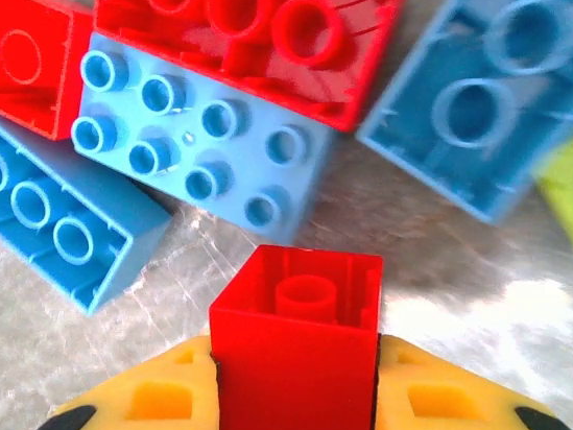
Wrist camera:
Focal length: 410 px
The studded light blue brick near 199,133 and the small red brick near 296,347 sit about 55 mm from each other.
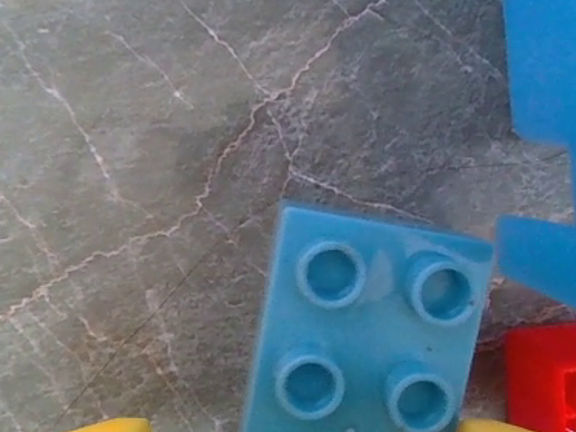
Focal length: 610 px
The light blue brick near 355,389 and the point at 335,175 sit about 36 mm from each other.
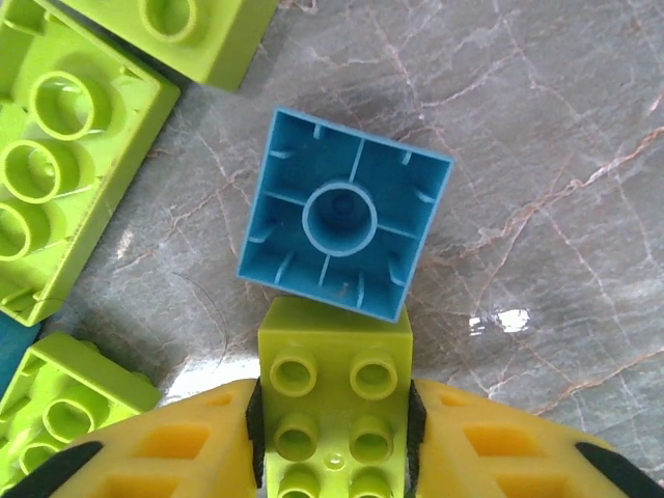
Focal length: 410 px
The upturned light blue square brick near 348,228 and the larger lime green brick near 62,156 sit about 62 mm from each other.
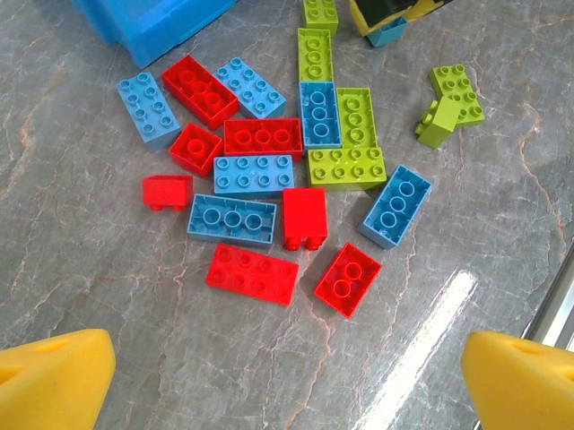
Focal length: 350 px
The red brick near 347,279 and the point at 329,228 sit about 49 mm from each other.
